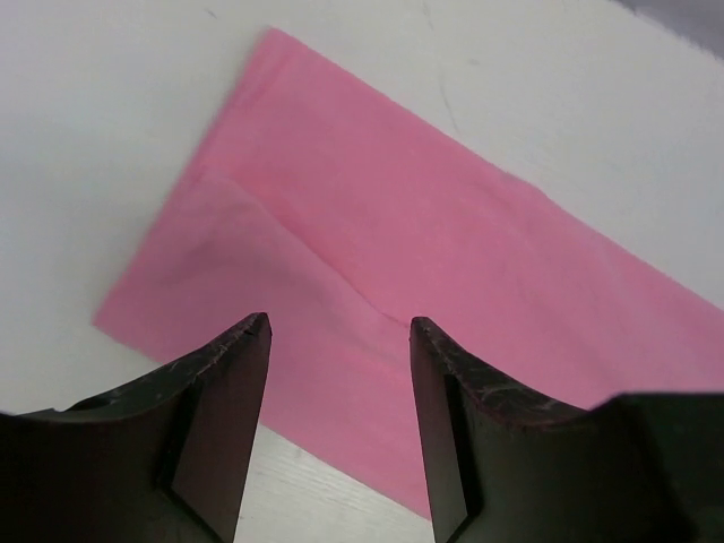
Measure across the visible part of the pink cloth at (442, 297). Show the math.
Physical size ≈ 21.9 cm
Opposite edges: (340, 468), (514, 177)
Size in the image = √((514 - 340)² + (468 - 177)²) = 339 px
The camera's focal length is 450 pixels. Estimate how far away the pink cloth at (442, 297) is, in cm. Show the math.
Distance from the camera = focal length × physical size / size in the image = 450 × 21.9 / 339 = 29.1 cm
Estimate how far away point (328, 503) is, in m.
0.278
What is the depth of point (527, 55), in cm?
29.4
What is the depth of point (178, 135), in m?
0.266
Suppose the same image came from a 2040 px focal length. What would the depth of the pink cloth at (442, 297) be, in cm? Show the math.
Distance from the camera = focal length × physical size / size in the image = 2040 × 21.9 / 339 = 131.8 cm
